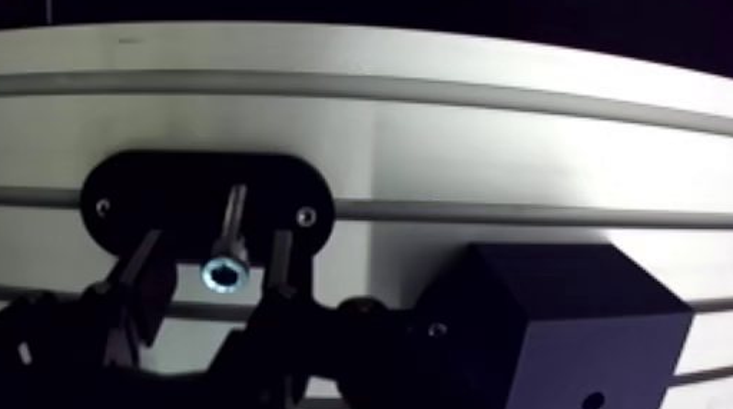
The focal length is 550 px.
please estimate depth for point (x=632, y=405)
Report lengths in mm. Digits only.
187
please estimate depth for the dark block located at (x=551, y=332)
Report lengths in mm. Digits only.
171
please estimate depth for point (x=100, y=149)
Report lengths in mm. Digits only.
206
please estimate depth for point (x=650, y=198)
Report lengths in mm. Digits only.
238
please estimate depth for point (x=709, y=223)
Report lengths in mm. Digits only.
253
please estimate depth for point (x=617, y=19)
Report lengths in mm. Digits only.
213
